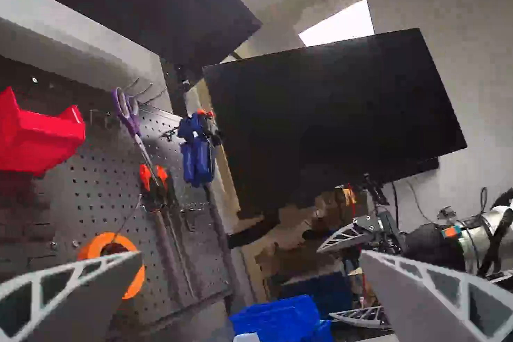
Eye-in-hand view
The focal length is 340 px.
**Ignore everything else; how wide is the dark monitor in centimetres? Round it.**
Best guess: 36 cm.

